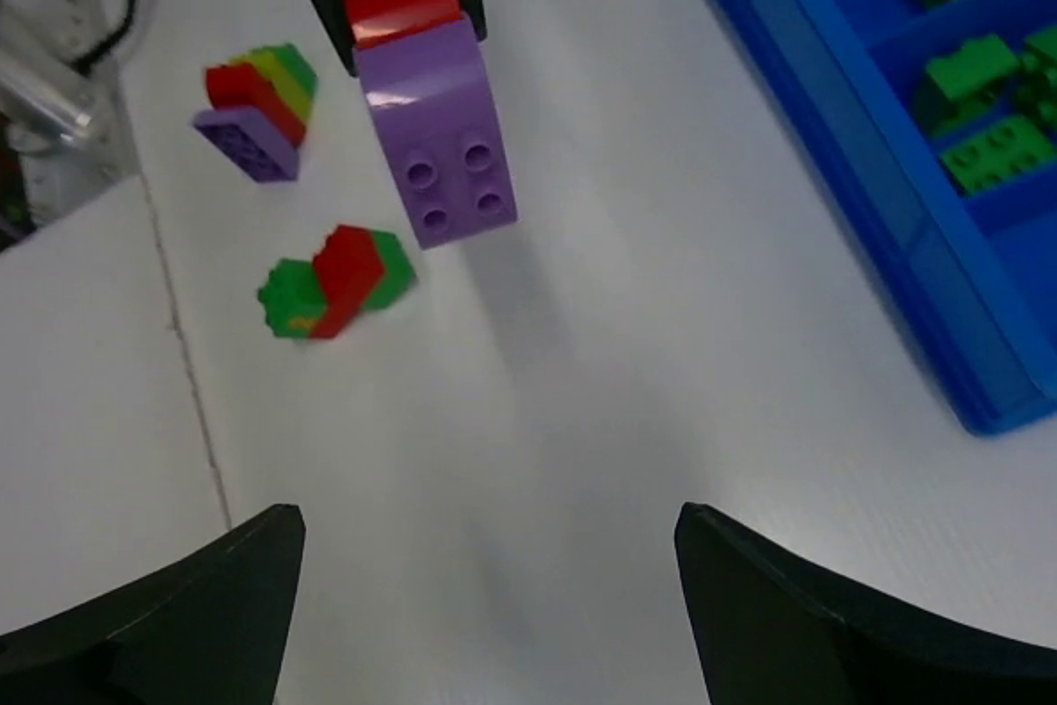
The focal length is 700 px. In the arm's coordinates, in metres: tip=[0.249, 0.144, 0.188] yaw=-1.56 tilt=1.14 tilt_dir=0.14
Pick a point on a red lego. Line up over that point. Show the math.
Red lego: pixel (232, 84)
Going straight down, the gripper lands at: (610, 578)
Error right in the image ≈ -0.195 m
Error up in the image ≈ 0.282 m
Image right, in the arm's axes = (cos(yaw), sin(yaw)) = (cos(-1.56), sin(-1.56)) = (0.011, -1.000)
Image up, in the arm's axes = (-sin(yaw), cos(yaw)) = (1.000, 0.011)
Move = error right × image right + error up × image up = -0.195 × (0.011, -1.000) + 0.282 × (1.000, 0.011) = (0.280, 0.198) m
Goal = tip + move = (0.249, 0.144) + (0.280, 0.198) = (0.529, 0.342) m
Length of the move = √(0.280² + 0.198²) = 0.343 m
Lined up before moving (within 0.02 m)? 0.343 ≥ 0.02, so no
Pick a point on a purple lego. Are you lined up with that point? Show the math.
Purple lego: pixel (426, 84)
Going straight down, the gripper lands at: (610, 578)
Error right in the image ≈ -0.011 m
Error up in the image ≈ 0.107 m
Image right, in the arm's axes = (cos(yaw), sin(yaw)) = (cos(-1.56), sin(-1.56)) = (0.011, -1.000)
Image up, in the arm's axes = (-sin(yaw), cos(yaw)) = (1.000, 0.011)
Move = error right × image right + error up × image up = -0.011 × (0.011, -1.000) + 0.107 × (1.000, 0.011) = (0.107, 0.012) m
Goal = tip + move = (0.249, 0.144) + (0.107, 0.012) = (0.356, 0.156) m
Length of the move = √(0.107² + 0.012²) = 0.108 m
Lined up (within 0.02 m)? 0.108 ≥ 0.02, so no
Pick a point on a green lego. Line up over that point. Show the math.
Green lego: pixel (963, 84)
Going straight down, the gripper lands at: (610, 578)
Error right in the image ≈ 0.172 m
Error up in the image ≈ 0.206 m
Image right, in the arm's axes = (cos(yaw), sin(yaw)) = (cos(-1.56), sin(-1.56)) = (0.011, -1.000)
Image up, in the arm's axes = (-sin(yaw), cos(yaw)) = (1.000, 0.011)
Move = error right × image right + error up × image up = 0.172 × (0.011, -1.000) + 0.206 × (1.000, 0.011) = (0.208, -0.170) m
Goal = tip + move = (0.249, 0.144) + (0.208, -0.170) = (0.457, -0.026) m
Length of the move = √(0.208² + (-0.170)²) = 0.269 m
Lined up before moving (within 0.02 m)? 0.269 ≥ 0.02, so no
